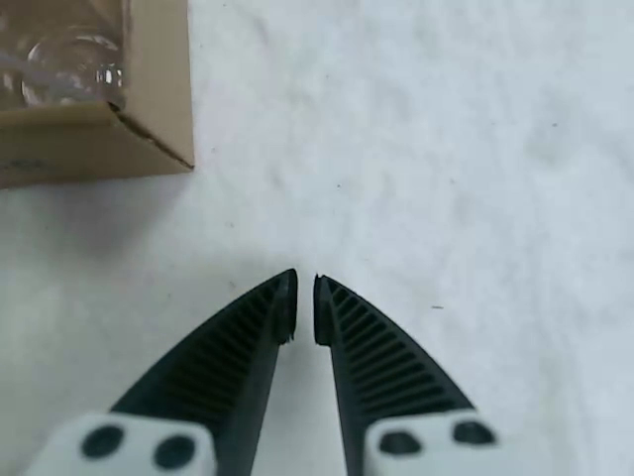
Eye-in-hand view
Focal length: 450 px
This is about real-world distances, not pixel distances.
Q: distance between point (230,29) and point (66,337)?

132 mm.

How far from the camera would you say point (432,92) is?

171 mm.

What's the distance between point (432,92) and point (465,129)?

19 mm.

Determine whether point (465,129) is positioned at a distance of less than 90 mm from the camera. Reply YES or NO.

NO.

